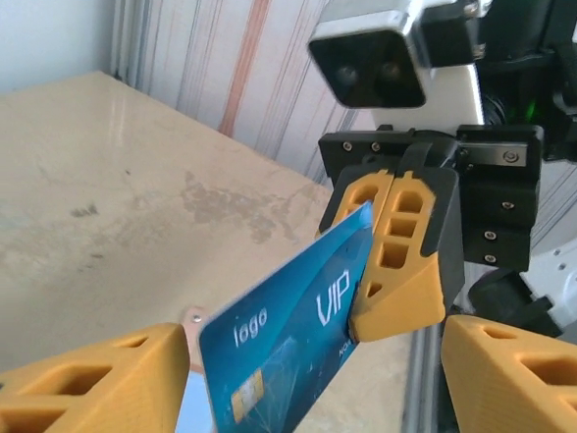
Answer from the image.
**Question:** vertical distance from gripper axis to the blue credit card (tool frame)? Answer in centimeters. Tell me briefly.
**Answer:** Estimate: 0.7 cm down.

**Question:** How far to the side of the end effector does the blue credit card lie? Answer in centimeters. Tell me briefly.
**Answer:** From here, 0.9 cm to the left.

